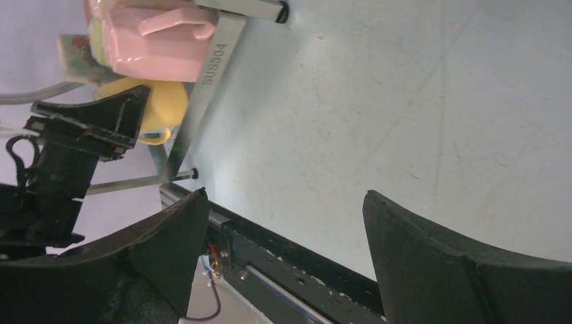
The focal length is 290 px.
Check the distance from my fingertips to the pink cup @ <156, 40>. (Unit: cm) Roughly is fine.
about 26 cm
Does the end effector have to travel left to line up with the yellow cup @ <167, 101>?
yes
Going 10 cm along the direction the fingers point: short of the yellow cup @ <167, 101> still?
yes
